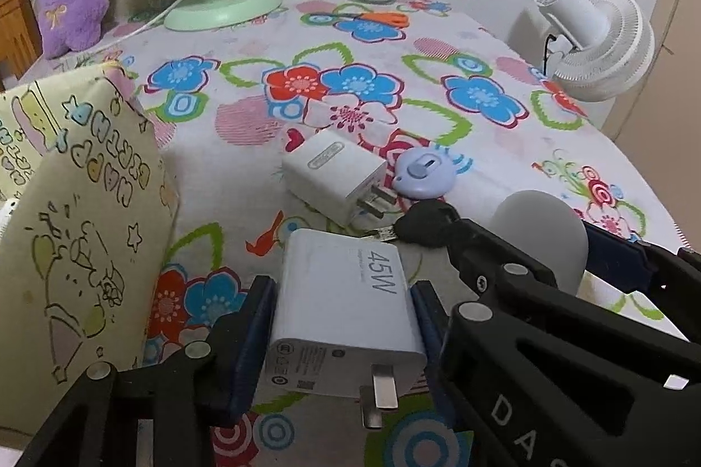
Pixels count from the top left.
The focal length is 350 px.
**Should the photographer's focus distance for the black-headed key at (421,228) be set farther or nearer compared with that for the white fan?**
Nearer

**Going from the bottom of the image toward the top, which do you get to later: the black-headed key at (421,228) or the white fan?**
The white fan

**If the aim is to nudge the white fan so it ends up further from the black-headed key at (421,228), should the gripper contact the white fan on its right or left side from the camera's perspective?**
Left

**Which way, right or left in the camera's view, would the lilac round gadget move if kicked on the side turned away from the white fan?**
Right

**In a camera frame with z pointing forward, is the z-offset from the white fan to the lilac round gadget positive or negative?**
Negative

